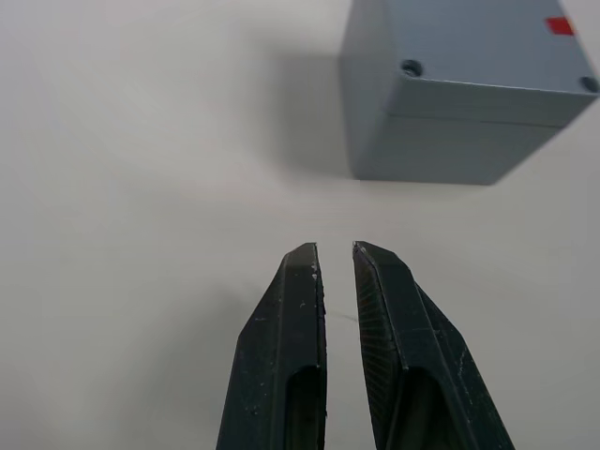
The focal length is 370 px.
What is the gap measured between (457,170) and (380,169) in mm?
34

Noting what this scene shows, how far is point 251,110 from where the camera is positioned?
175 millimetres

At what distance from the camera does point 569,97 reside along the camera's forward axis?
4.89 inches

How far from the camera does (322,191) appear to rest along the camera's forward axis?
0.526ft

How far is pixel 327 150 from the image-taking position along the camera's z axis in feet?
0.558

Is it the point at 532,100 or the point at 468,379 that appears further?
the point at 532,100

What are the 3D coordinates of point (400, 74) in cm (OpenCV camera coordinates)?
(3.1, -4.6, 11.5)

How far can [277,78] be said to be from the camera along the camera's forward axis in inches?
7.30

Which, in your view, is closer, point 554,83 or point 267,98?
point 554,83

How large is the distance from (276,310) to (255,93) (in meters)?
0.138

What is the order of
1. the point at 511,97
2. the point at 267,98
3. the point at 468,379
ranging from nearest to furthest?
1. the point at 468,379
2. the point at 511,97
3. the point at 267,98

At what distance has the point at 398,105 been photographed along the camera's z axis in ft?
0.407

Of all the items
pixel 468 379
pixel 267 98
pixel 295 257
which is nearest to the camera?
pixel 468 379

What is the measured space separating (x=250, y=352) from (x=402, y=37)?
111 millimetres

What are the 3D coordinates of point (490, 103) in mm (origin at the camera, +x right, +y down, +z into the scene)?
(64, -41, 125)

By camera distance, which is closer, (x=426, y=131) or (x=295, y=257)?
(x=295, y=257)

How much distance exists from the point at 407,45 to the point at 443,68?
1.4cm

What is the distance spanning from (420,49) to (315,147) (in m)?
0.064

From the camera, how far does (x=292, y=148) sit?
0.168 m

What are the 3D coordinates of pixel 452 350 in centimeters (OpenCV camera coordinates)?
(2.5, 2.2, 6.2)

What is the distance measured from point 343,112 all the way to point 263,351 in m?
0.144

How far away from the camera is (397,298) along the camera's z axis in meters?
0.069

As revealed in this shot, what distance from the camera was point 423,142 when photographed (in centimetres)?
14.3
